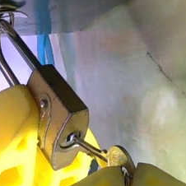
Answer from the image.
depth reading for the brass padlock @ 57,117 = 10.9 cm
pixel 50,185 camera depth = 13.4 cm
Distance (pixel 50,185, the brass padlock @ 57,117) = 3.9 cm
camera depth of pixel 95,75 = 22.8 cm
